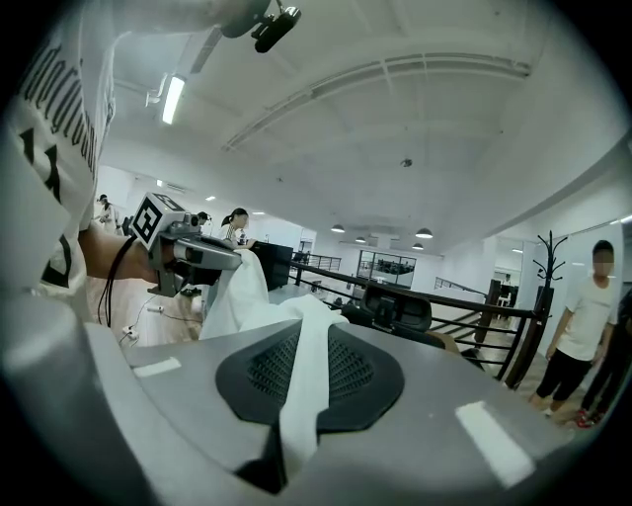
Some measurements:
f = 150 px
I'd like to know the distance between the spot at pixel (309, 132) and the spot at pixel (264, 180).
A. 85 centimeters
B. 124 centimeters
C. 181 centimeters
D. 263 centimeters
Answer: D
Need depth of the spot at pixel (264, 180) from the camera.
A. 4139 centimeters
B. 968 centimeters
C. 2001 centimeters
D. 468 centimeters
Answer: D
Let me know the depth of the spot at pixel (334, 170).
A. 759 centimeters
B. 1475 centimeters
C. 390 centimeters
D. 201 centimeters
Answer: C
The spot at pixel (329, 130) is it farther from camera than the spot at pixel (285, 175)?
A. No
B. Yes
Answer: A
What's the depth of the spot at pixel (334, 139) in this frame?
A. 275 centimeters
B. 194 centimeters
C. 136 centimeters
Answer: A
